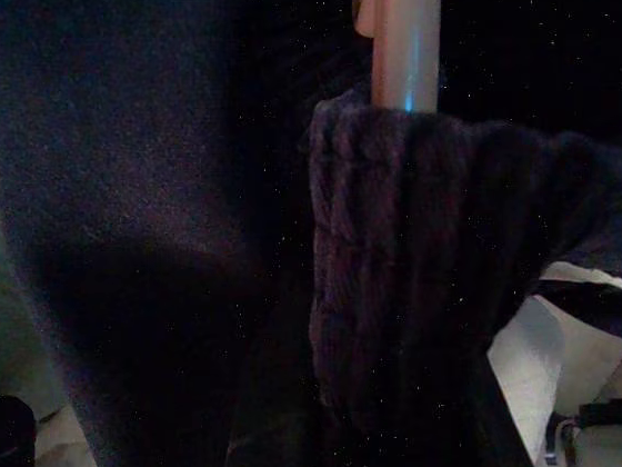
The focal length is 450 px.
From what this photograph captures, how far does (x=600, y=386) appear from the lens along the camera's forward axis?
2.019ft

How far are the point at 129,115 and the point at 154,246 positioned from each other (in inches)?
0.95

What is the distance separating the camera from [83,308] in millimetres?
85

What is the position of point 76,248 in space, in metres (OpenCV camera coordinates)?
(-0.042, 0.003, 0.081)

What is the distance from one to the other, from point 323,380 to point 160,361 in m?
0.043

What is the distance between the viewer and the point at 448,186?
52 mm

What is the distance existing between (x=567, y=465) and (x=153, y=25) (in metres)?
0.405

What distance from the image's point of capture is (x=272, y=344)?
7.1 cm

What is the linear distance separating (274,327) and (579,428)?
14.45 inches

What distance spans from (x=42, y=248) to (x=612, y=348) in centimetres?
74.4

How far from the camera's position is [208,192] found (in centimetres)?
8.0

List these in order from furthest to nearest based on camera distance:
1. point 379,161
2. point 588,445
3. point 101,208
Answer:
point 588,445, point 101,208, point 379,161

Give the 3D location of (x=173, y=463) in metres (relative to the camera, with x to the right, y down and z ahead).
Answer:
(-0.029, 0.048, 0.095)

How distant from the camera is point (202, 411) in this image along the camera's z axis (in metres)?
0.093

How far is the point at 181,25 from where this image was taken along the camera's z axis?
0.223 feet

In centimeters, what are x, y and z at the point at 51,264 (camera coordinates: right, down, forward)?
(-4.7, 0.6, 8.2)

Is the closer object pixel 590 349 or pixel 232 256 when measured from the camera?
pixel 232 256

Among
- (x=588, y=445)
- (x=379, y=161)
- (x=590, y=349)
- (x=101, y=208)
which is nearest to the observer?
(x=379, y=161)

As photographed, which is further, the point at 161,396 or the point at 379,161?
the point at 161,396

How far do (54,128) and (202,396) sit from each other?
5.7 cm

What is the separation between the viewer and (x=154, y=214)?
0.264 feet

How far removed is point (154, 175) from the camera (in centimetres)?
7.7
